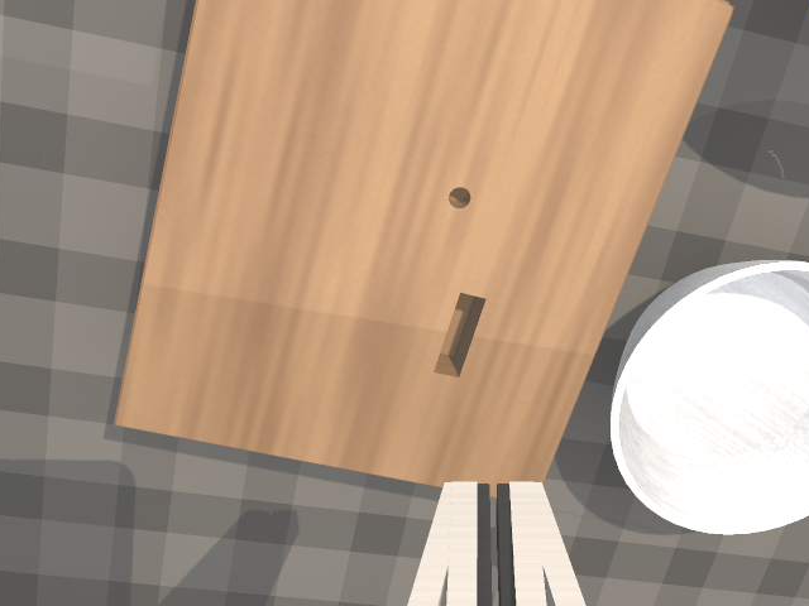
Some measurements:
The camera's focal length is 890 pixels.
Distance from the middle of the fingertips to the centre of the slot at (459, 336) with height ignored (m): 0.014 m
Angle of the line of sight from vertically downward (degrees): 24 degrees
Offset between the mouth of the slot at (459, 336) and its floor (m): 0.010 m
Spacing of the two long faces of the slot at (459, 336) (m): 0.005 m
